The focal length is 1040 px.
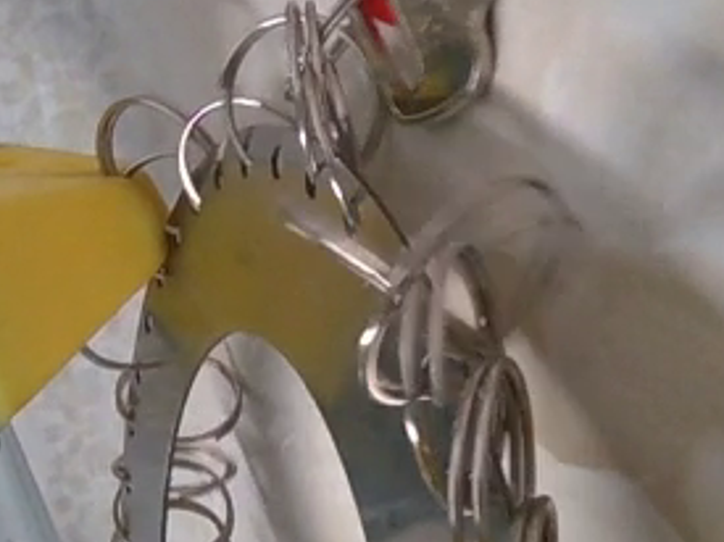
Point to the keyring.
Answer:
(251,274)

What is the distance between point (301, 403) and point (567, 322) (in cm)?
8.0

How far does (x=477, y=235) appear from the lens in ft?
0.359

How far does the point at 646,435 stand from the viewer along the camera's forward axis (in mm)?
96

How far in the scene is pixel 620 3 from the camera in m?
0.089

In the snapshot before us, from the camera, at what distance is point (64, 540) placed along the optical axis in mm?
503

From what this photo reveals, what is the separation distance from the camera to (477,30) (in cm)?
10.7

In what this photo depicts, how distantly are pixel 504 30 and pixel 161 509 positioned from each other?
4.98 inches

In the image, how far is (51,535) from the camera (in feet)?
1.762

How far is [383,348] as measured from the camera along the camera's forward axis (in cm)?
10.5

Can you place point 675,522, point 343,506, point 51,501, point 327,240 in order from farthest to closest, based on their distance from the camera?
point 51,501
point 343,506
point 327,240
point 675,522

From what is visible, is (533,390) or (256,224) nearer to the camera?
(533,390)

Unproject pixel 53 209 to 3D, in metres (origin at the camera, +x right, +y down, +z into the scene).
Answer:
(-0.045, -0.009, 0.157)

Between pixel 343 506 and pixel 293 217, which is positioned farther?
pixel 343 506

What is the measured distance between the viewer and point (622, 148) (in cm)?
9.2

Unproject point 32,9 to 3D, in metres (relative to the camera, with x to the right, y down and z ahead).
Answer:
(-0.099, -0.079, 0.325)

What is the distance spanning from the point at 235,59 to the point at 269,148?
3.1 centimetres

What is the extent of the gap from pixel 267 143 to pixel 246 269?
1.9 centimetres
